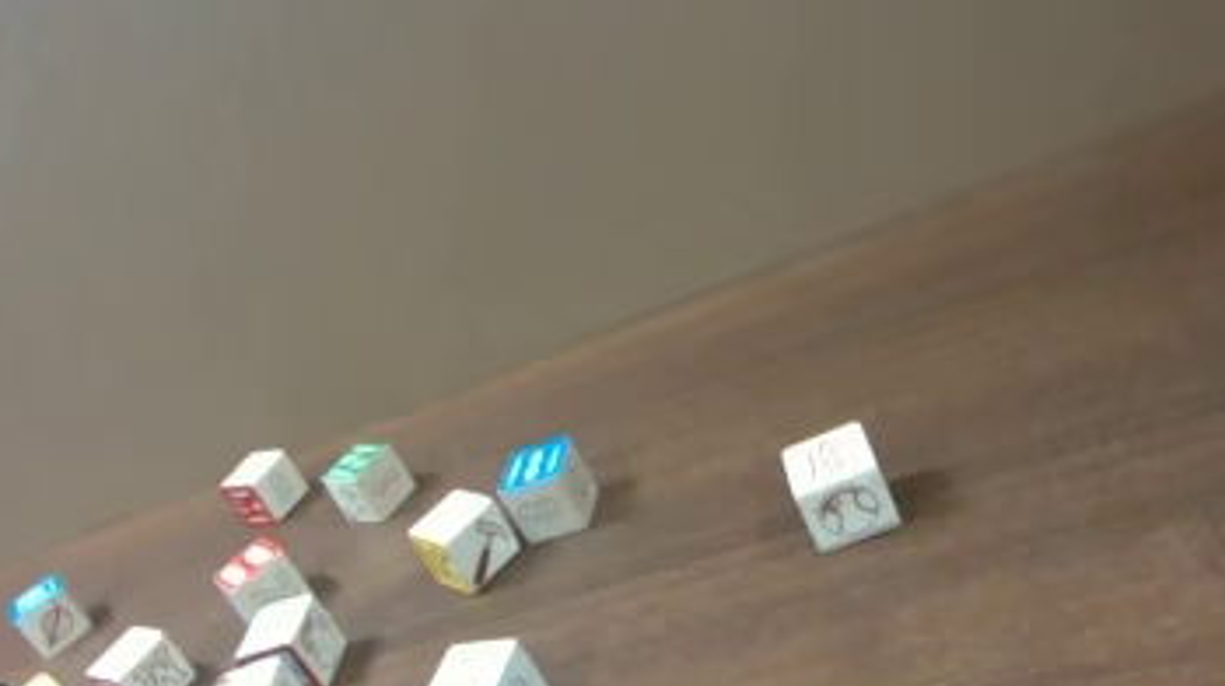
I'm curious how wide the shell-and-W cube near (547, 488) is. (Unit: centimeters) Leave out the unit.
3.5

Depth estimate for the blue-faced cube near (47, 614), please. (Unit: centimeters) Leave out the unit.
61.6

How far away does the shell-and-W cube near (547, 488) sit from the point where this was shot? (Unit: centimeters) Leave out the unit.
47.4

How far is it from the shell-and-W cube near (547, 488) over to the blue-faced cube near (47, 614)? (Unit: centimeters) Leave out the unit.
32.2

